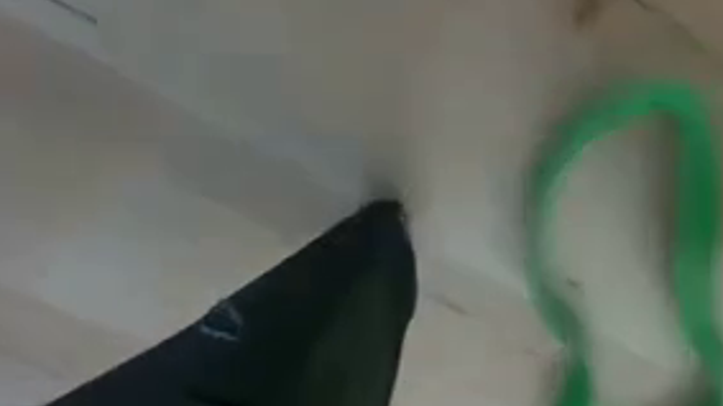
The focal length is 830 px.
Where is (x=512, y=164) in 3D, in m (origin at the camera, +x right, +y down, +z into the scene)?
(0.019, -0.005, 0.101)

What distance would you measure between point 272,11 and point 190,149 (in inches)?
0.93

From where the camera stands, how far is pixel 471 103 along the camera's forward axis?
0.314 ft

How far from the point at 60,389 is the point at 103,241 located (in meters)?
0.037

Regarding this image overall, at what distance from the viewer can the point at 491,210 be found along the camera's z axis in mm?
106

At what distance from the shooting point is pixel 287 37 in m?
0.094

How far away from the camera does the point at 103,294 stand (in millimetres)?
129

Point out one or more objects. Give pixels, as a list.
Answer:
- single green rubber band (629,287)

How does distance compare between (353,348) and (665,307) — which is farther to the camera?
(665,307)

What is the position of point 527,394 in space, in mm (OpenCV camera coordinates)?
(26, 30, 131)

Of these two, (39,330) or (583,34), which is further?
(39,330)

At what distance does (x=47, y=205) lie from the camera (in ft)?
0.387

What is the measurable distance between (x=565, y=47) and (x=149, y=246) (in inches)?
2.50

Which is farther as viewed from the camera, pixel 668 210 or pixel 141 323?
pixel 141 323

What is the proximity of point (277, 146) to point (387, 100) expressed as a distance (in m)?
0.016

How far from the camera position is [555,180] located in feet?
0.333

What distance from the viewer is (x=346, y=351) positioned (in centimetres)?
8.1

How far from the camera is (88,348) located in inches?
5.43
